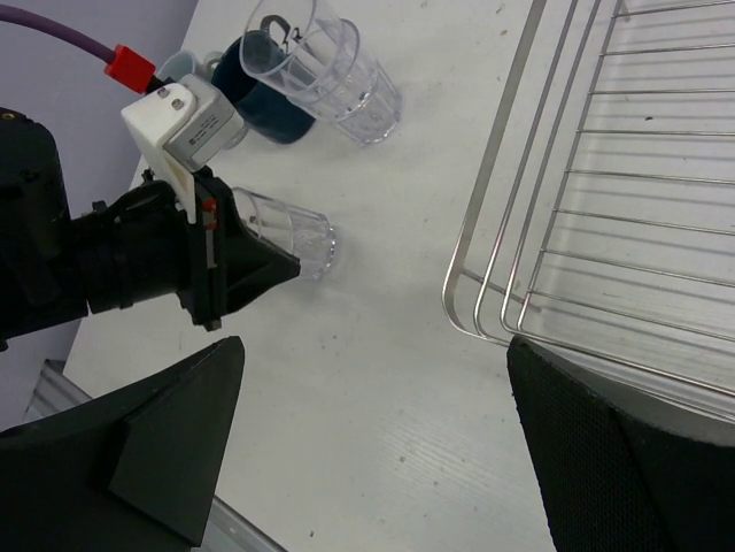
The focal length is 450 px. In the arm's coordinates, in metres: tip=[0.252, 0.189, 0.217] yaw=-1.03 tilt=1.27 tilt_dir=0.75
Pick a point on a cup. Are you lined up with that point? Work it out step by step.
Cup: at (302, 232)
Spot straight below the gripper: (536, 389)
Error right in the image ≈ -0.168 m
Error up in the image ≈ 0.137 m
Image right, in the arm's axes = (cos(yaw), sin(yaw)) = (cos(-1.03), sin(-1.03)) = (0.515, -0.857)
Image up, in the arm's axes = (-sin(yaw), cos(yaw)) = (0.857, 0.515)
Move = error right × image right + error up × image up = -0.168 × (0.515, -0.857) + 0.137 × (0.857, 0.515) = (0.031, 0.215) m
Target = tip + move = (0.252, 0.189) + (0.031, 0.215) = (0.283, 0.404) m
Length of the move = √(0.031² + 0.215²) = 0.217 m
Lined up (within 0.02 m)? 0.217 ≥ 0.02, so no
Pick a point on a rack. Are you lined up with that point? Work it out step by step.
Rack: at (601, 261)
Spot straight below the gripper: (536, 389)
Error right in the image ≈ 0.053 m
Error up in the image ≈ 0.082 m
Image right, in the arm's axes = (cos(yaw), sin(yaw)) = (cos(-1.03), sin(-1.03)) = (0.515, -0.857)
Image up, in the arm's axes = (-sin(yaw), cos(yaw)) = (0.857, 0.515)
Move = error right × image right + error up × image up = 0.053 × (0.515, -0.857) + 0.082 × (0.857, 0.515) = (0.098, -0.003) m
Target = tip + move = (0.252, 0.189) + (0.098, -0.003) = (0.350, 0.186) m
Length of the move = √(0.098² + (-0.003)²) = 0.098 m
Lined up (within 0.02 m)? 0.098 ≥ 0.02, so no
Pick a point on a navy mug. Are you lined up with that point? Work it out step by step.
Navy mug: at (269, 114)
Spot straight below the gripper: (536, 389)
Error right in the image ≈ -0.221 m
Error up in the image ≈ 0.284 m
Image right, in the arm's axes = (cos(yaw), sin(yaw)) = (cos(-1.03), sin(-1.03)) = (0.515, -0.857)
Image up, in the arm's axes = (-sin(yaw), cos(yaw)) = (0.857, 0.515)
Move = error right × image right + error up × image up = -0.221 × (0.515, -0.857) + 0.284 × (0.857, 0.515) = (0.130, 0.336) m
Target = tip + move = (0.252, 0.189) + (0.130, 0.336) = (0.382, 0.525) m
Length of the move = √(0.130² + 0.336²) = 0.360 m
Lined up (within 0.02 m)? 0.360 ≥ 0.02, so no
